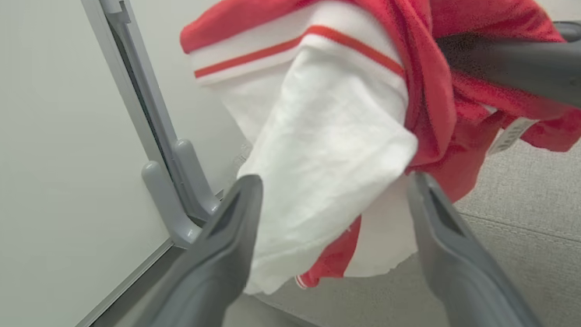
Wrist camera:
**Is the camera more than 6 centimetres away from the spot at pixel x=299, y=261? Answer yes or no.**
yes

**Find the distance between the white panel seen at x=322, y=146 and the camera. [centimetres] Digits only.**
13.1

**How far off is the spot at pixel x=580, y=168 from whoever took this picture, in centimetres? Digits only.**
30.3

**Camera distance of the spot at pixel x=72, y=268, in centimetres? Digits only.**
63.2

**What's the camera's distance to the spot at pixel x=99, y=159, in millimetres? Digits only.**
641

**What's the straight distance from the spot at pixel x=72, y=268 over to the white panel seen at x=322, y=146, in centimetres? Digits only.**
63.0

